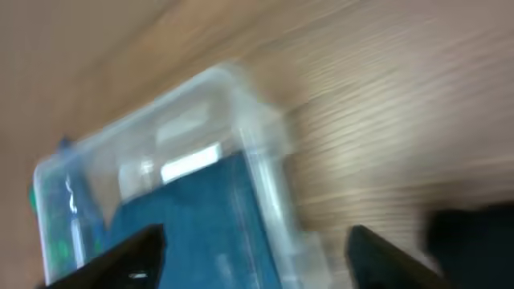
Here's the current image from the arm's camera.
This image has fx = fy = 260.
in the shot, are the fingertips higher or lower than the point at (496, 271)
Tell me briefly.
In the shot, the fingertips appear higher than the point at (496, 271).
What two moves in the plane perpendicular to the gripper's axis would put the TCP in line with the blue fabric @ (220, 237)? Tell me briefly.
Move the gripper 4.5 centimetres left and 17.6 centimetres down.
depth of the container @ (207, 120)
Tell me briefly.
Maybe 38.0 centimetres.
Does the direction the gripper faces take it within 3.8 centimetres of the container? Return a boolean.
false
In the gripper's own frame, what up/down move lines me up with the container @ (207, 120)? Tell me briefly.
Go 5.6 centimetres down.
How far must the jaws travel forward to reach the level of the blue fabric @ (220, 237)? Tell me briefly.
Still 18.1 centimetres.
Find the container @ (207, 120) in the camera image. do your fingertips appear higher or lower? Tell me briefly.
In the camera image, the fingertips appear lower than the container @ (207, 120).
